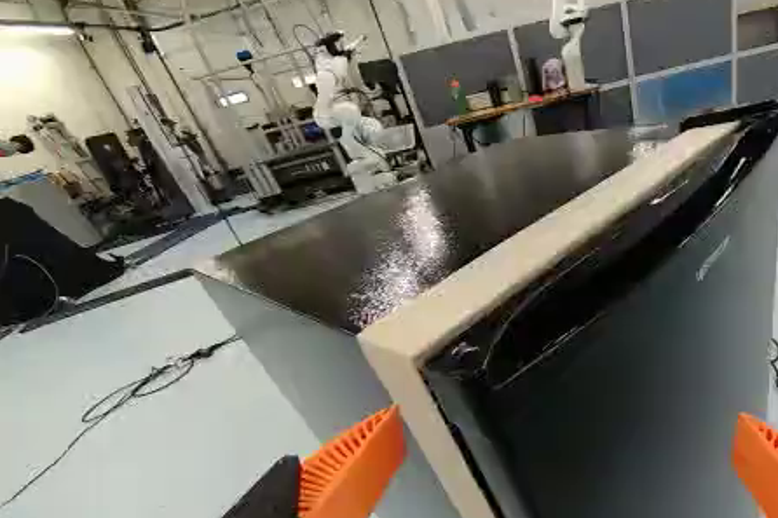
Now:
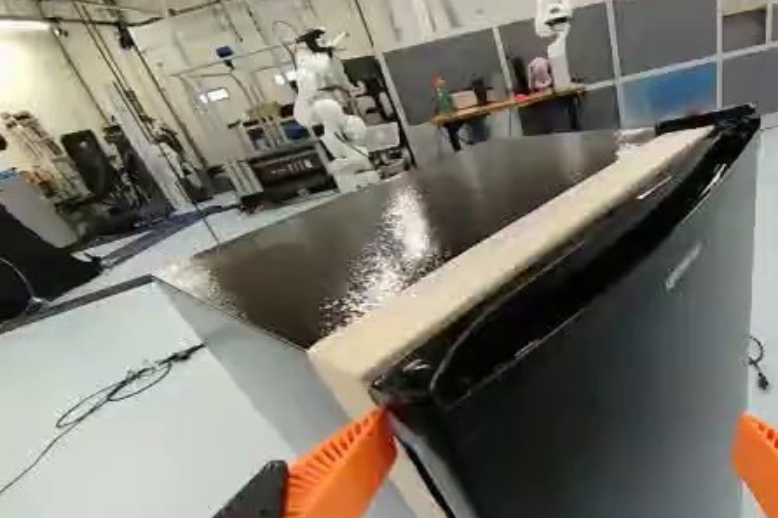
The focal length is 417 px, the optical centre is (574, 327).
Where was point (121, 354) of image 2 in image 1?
[144, 352]
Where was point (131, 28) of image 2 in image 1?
[153, 33]
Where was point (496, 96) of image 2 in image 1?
[510, 97]
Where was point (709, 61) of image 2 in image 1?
[723, 60]
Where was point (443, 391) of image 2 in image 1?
[491, 372]
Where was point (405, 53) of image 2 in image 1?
[421, 55]
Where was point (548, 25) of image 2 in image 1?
[563, 26]
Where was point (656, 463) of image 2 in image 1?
[683, 456]
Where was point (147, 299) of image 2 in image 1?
[169, 297]
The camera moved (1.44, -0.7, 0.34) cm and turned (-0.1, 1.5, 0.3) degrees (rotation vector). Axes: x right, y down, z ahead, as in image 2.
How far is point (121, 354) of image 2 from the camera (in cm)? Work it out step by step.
Same point in image 1: (144, 352)
Lens distortion: too large to triangulate
Estimated depth ~ 218.3 cm
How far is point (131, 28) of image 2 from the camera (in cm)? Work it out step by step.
Same point in image 1: (153, 33)
Lens distortion: too large to triangulate
Estimated depth ~ 461.9 cm
